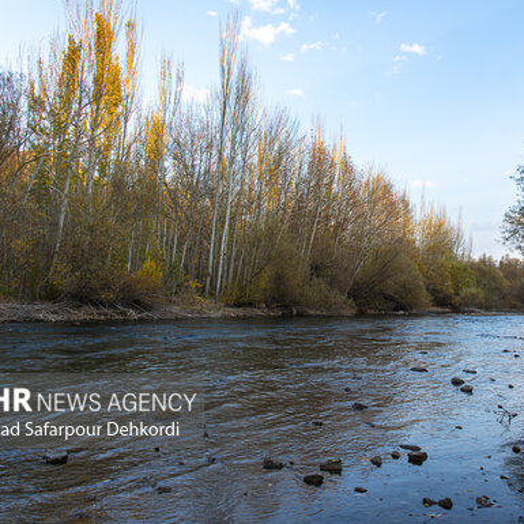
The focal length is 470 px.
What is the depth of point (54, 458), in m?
4.49
